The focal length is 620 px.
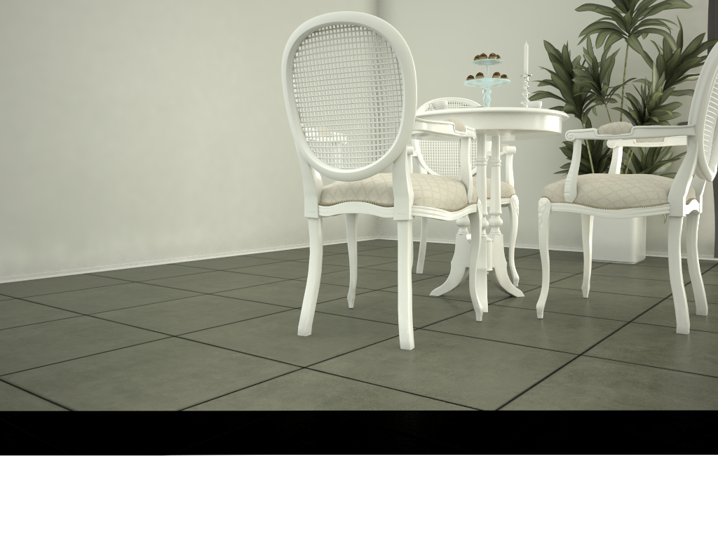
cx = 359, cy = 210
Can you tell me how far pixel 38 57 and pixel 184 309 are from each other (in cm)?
188

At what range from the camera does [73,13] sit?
3.65 meters

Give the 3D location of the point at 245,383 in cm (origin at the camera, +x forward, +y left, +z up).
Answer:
(164, 30, -46)

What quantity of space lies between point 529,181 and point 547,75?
34.3 inches

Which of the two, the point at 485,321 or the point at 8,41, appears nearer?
the point at 485,321

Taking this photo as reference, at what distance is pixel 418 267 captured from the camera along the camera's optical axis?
12.1ft

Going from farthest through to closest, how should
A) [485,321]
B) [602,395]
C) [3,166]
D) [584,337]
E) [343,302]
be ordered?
1. [3,166]
2. [343,302]
3. [485,321]
4. [584,337]
5. [602,395]

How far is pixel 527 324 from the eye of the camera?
233 centimetres

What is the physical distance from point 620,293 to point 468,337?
1.26 meters

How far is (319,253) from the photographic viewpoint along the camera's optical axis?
2.17 meters

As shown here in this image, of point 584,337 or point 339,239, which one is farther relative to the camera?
point 339,239

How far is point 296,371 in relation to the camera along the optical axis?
1.75 metres

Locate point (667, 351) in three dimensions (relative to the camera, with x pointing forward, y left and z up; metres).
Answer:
(1.95, -0.97, -0.44)

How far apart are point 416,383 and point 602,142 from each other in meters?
3.34

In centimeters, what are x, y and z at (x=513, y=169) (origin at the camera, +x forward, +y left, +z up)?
(523, -131, 35)

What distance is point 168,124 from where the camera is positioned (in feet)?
13.7

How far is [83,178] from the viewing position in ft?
12.2

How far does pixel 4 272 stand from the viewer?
3377 millimetres

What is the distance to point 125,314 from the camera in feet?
8.31

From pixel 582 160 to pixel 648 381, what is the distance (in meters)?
2.96

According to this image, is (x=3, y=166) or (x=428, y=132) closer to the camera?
(x=428, y=132)

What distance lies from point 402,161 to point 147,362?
982 millimetres

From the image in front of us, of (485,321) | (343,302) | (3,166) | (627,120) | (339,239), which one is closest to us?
(485,321)
